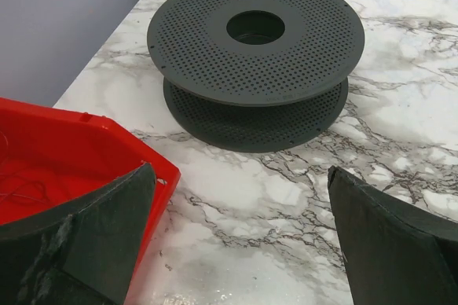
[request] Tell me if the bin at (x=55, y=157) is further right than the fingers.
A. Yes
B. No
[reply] B
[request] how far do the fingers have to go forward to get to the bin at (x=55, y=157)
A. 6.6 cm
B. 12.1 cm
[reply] A
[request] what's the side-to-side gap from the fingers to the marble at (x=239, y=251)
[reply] Left by 0.4 cm
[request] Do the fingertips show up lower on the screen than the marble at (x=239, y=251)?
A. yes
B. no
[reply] B
